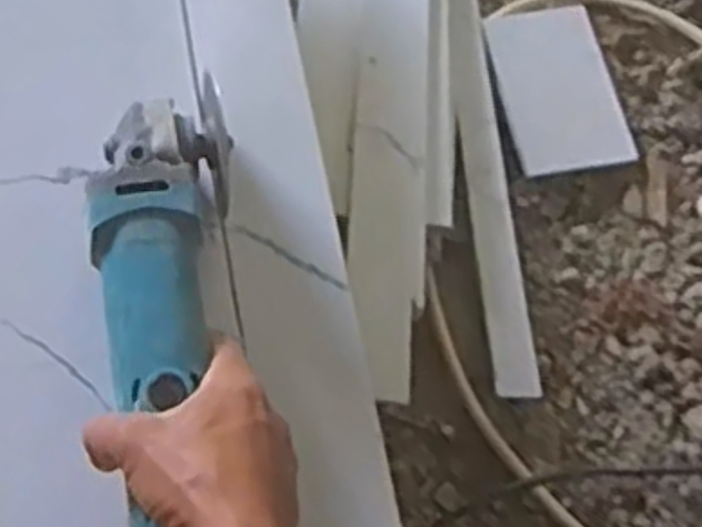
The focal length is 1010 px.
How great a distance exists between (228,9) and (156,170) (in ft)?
0.54

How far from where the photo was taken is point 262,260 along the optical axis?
626 mm

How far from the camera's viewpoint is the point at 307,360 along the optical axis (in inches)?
24.23

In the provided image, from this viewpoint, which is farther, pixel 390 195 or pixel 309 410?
pixel 390 195

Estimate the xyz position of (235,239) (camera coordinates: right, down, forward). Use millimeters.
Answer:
(-72, -15, 623)

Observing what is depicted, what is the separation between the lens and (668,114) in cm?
85.1

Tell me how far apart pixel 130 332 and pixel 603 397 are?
0.38 meters

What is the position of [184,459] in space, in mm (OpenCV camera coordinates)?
(-79, 90, 478)

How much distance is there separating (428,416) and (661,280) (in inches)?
7.78

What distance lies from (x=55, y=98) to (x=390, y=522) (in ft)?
1.04

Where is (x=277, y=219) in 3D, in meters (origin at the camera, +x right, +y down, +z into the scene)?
(-0.048, -0.027, 0.637)

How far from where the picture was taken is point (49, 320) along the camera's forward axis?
1.941 feet

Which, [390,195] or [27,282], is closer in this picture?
[27,282]

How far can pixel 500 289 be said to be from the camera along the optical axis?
76.2 centimetres

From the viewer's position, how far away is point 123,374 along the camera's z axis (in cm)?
53.0

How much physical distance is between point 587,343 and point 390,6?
0.920 ft

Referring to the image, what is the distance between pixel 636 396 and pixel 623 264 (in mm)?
92

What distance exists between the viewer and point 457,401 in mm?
746

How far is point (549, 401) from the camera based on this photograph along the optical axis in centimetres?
77.2

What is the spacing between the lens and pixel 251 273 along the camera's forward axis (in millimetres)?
622
